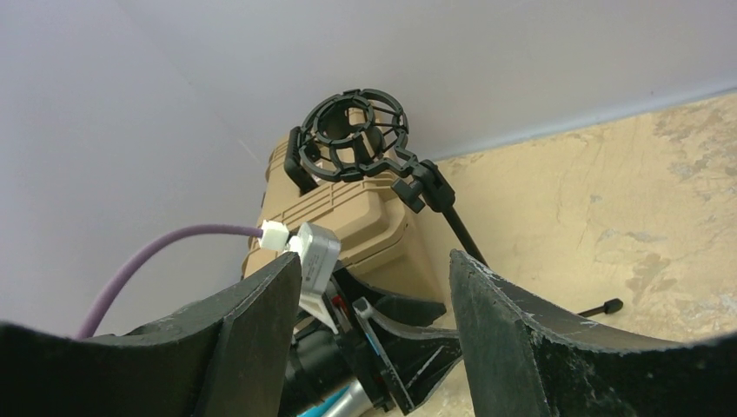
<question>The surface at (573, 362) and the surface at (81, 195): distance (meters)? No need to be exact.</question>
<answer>Roughly 0.90m.</answer>
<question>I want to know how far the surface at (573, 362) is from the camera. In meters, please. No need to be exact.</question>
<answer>It's about 0.06m away.</answer>
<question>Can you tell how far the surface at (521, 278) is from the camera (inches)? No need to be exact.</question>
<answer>It's roughly 21in from the lens.</answer>
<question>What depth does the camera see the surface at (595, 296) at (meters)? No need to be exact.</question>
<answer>Maybe 0.46m.</answer>
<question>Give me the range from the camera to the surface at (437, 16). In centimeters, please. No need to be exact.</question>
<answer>64cm, roughly.</answer>
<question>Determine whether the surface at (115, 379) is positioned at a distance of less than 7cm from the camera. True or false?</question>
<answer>True</answer>
